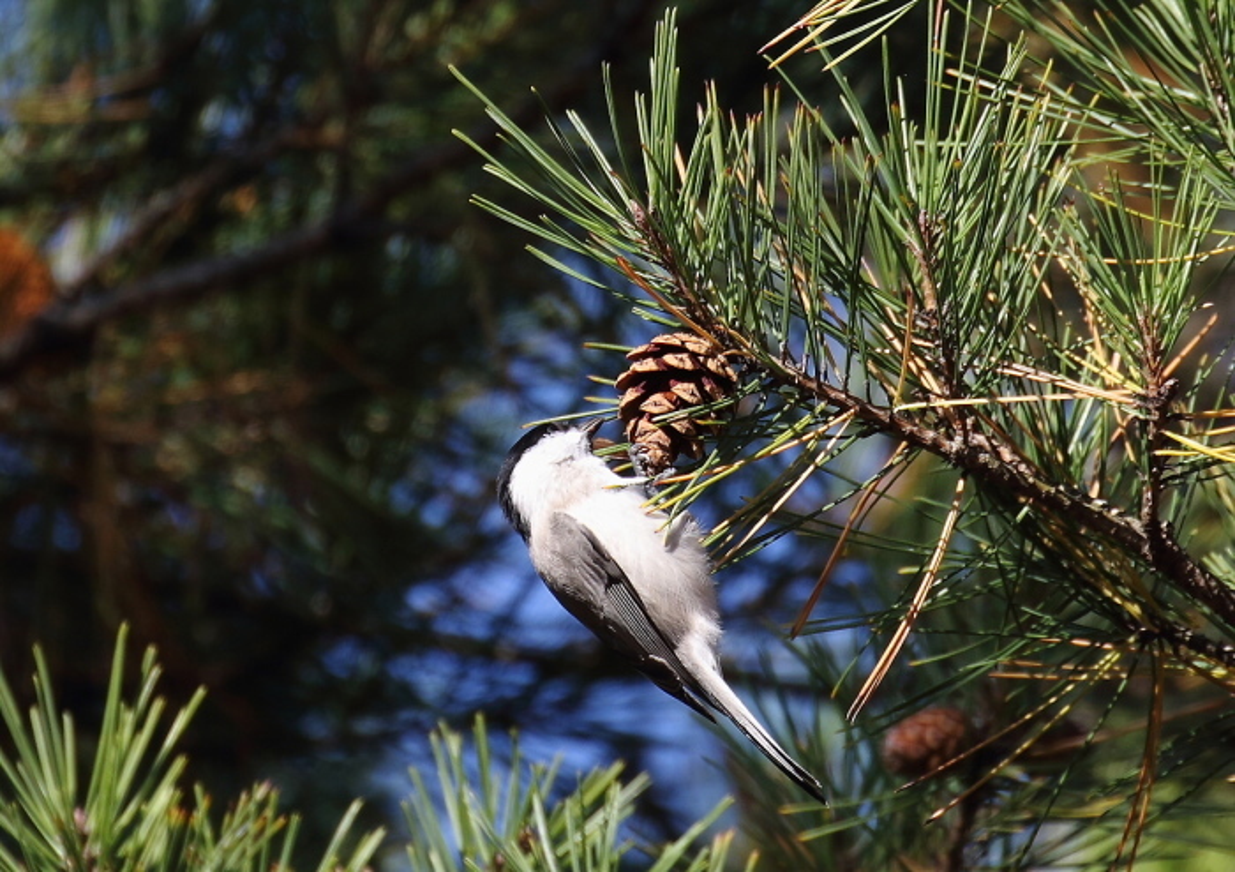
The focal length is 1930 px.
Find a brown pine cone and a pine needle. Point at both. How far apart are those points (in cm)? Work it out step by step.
Brown pine cone: pixel (671, 392), depth ≈ 52.7 cm
Pine needle: pixel (913, 606), depth ≈ 50.5 cm
Gap in the image plane ≈ 8.4 cm
Depth gap = 52.7 - 50.5 = 2.2 cm
Total distance = √(gap in the image plane² + depth gap²) = √(8.4² + 2.2²) = 8.7 cm
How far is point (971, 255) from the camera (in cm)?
48.5
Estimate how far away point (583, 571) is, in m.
0.760
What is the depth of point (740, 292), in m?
0.490
